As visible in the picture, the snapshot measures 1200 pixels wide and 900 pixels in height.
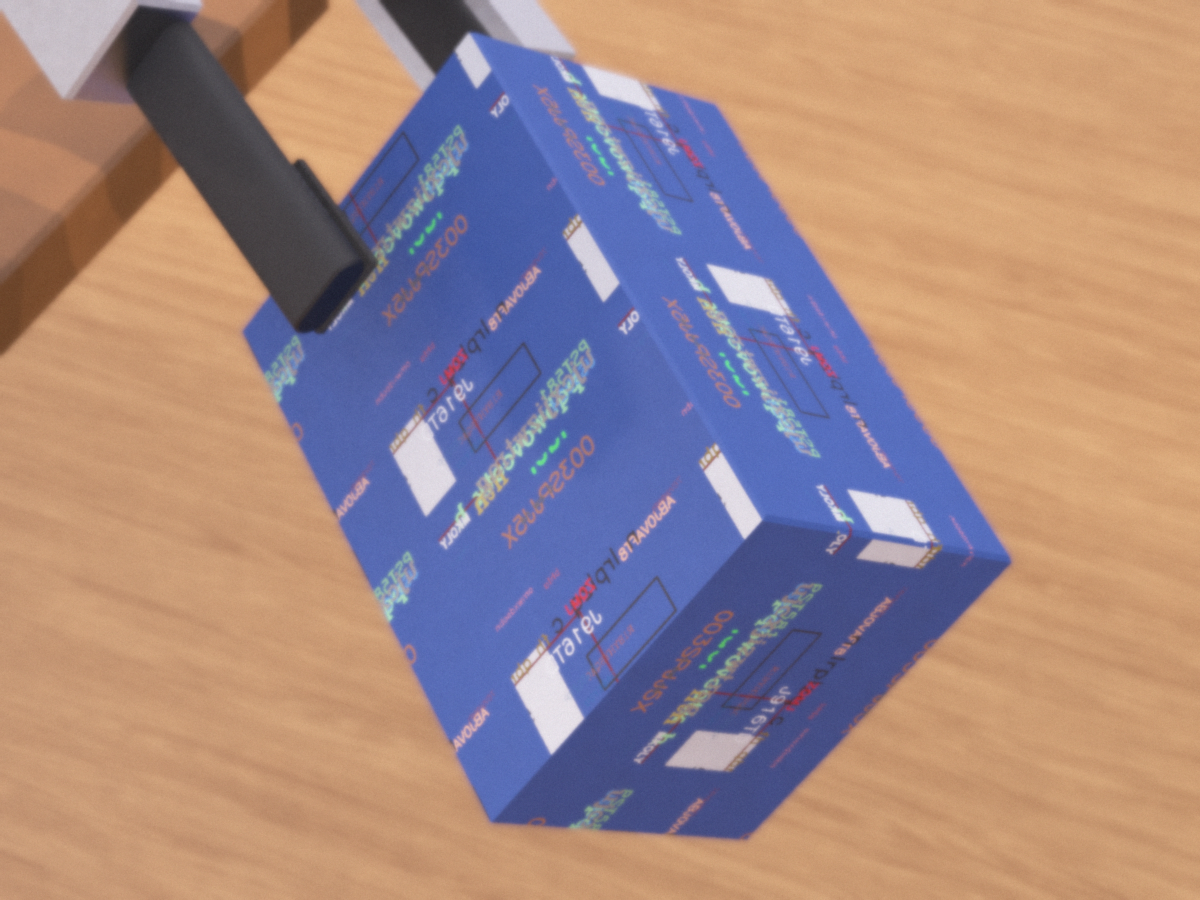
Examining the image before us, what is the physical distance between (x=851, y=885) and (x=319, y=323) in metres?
1.097

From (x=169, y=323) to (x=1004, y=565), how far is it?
4.688ft

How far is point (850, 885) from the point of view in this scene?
64.95 inches

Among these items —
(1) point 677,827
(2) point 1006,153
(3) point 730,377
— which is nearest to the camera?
(3) point 730,377

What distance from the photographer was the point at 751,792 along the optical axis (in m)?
0.607

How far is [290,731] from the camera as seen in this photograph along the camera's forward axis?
5.653 ft

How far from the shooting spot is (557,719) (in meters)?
0.567

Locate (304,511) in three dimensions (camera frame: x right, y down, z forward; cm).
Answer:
(-16.3, 3.4, 185.0)

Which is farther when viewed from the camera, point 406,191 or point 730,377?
point 406,191

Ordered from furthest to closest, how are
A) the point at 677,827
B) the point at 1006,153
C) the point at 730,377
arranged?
the point at 1006,153 → the point at 677,827 → the point at 730,377

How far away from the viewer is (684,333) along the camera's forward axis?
1.867 feet

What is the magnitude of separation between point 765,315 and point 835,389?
1.8 cm

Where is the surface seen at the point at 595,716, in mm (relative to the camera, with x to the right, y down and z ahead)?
(-1, 45, 563)

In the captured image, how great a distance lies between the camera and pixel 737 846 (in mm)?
1668

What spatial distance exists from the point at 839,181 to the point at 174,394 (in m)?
0.447

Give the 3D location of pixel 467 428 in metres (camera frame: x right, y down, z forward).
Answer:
(-0.023, -0.004, 0.592)

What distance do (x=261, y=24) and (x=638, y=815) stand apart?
1.702 ft

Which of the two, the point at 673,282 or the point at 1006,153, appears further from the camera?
the point at 1006,153

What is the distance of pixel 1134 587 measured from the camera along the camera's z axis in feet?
5.954

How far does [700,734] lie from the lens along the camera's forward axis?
1.913 ft

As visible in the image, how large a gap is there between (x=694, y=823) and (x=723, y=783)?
0.037 ft

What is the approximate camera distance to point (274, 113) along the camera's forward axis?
2136 millimetres

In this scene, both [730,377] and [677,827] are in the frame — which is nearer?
[730,377]
